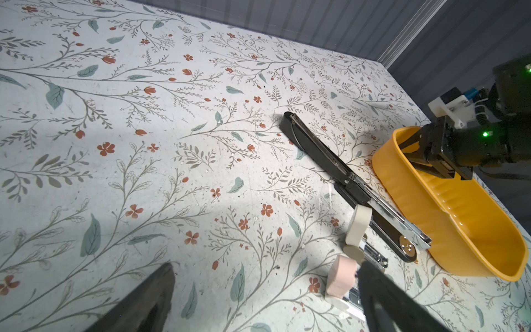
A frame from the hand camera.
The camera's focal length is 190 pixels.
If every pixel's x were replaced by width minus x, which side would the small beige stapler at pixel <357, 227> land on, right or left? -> left
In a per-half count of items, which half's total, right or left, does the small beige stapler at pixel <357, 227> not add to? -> left
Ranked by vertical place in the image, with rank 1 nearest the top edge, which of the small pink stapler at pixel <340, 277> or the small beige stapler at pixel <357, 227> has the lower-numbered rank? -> the small beige stapler
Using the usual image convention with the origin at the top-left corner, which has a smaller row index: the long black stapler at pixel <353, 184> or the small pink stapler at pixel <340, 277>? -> the long black stapler
